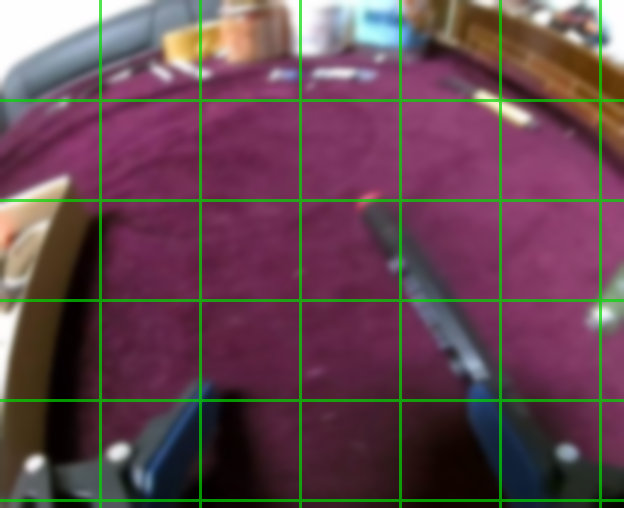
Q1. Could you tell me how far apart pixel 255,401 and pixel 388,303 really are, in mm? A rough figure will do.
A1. ~71 mm

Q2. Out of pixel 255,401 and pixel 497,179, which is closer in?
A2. Pixel 255,401, I think.

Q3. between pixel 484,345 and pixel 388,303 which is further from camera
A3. The more distant is pixel 388,303.

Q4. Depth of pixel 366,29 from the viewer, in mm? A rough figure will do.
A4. Maybe 358 mm.

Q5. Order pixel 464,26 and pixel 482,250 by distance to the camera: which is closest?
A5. Pixel 482,250, it seems.

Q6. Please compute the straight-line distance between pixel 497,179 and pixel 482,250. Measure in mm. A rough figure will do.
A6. Just about 81 mm.

